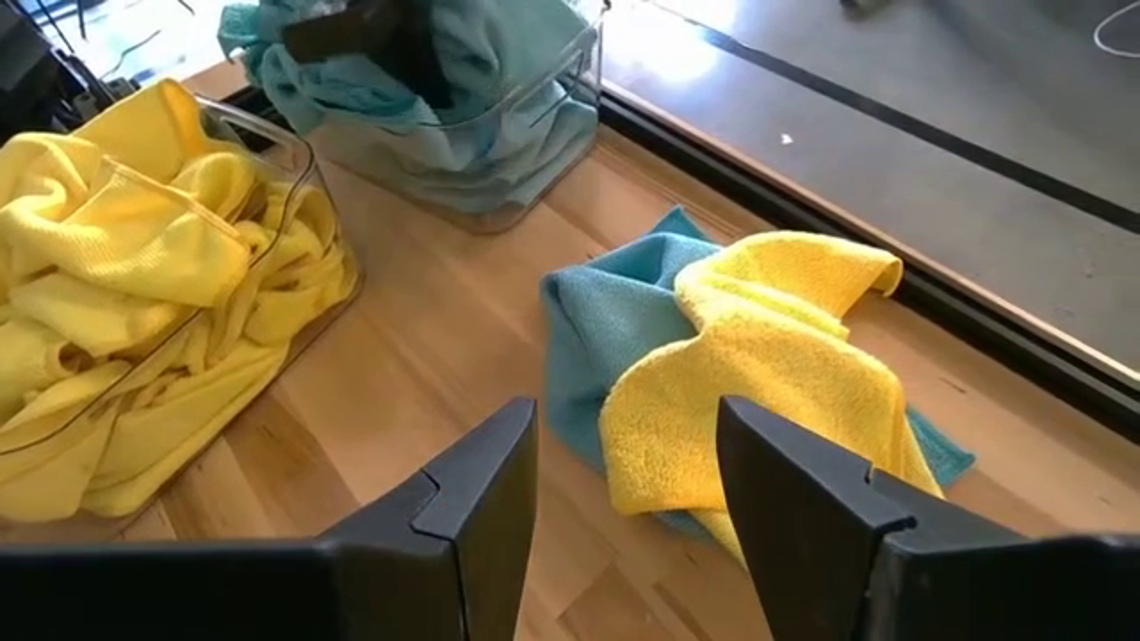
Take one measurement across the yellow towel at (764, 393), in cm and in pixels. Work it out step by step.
Actual size ~ 13.8 cm
Edges: (601, 421), (889, 372)
Apparent size = sqrt((889 - 601)**2 + (421 - 372)**2) = 292 px
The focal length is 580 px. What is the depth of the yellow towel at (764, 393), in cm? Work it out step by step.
Depth = focal length * actual size / apparent size = 580 * 13.8 / 292 = 27.4 cm
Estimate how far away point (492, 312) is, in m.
0.390
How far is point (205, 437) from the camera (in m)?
0.340
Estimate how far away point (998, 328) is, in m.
0.325
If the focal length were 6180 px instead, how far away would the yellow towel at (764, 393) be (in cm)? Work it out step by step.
Depth = focal length * actual size / apparent size = 6180 * 13.8 / 292 = 292.1 cm
